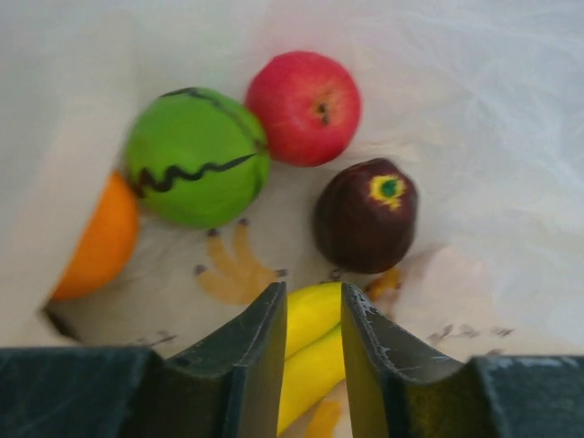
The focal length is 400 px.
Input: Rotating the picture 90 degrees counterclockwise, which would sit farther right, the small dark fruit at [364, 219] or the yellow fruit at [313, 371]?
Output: the yellow fruit
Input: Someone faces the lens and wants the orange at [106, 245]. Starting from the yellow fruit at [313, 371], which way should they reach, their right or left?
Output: right
